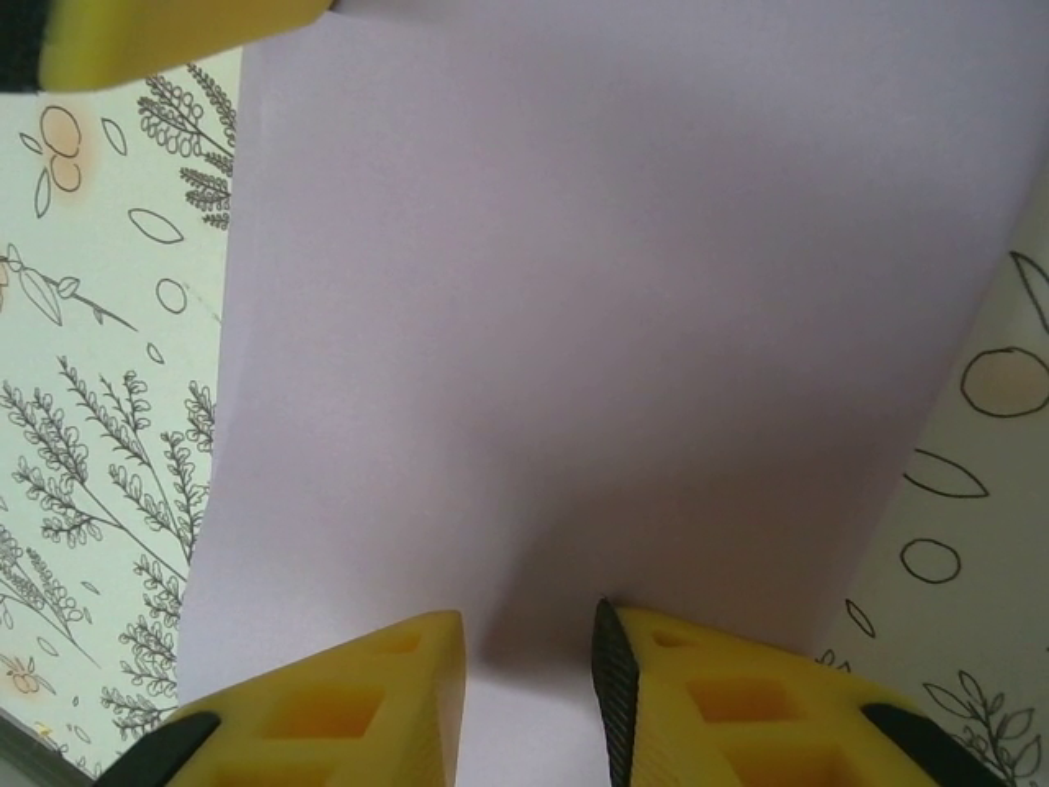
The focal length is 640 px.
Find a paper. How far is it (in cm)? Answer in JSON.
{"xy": [607, 286], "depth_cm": 8.0}
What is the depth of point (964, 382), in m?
0.070
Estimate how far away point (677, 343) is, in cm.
7.9
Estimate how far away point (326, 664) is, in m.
0.072
